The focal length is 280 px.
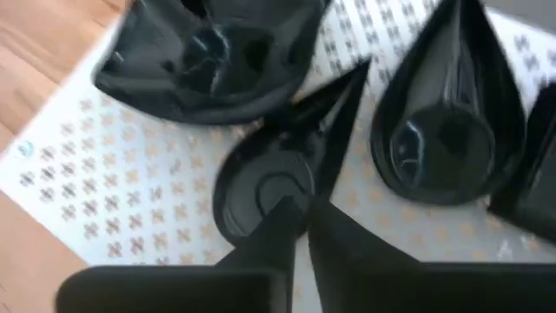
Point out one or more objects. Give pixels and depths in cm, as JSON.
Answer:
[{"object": "teardrop plate", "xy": [260, 169], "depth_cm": 13.3}, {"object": "rounded dish", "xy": [208, 52], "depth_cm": 11.8}]

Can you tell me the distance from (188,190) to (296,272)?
0.06 m

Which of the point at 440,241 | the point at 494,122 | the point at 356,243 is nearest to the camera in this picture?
the point at 356,243

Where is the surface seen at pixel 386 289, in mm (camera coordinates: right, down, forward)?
(19, 22, 48)

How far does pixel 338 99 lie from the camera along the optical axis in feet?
0.45

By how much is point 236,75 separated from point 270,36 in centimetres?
2.2

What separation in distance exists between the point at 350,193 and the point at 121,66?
119 millimetres

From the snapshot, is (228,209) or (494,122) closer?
(494,122)

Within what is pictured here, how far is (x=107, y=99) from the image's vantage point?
0.16 metres

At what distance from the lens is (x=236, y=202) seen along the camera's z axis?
0.432ft

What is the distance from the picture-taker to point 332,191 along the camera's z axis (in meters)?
0.13

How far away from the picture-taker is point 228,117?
0.386 feet

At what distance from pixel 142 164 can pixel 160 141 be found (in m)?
0.01

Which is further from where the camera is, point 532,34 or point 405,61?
point 532,34

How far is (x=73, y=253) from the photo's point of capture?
0.451 ft

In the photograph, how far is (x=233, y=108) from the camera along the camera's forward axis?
0.12 m

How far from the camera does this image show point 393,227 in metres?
0.13

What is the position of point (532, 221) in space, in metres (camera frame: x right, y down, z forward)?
(0.093, 0.023, 0.101)
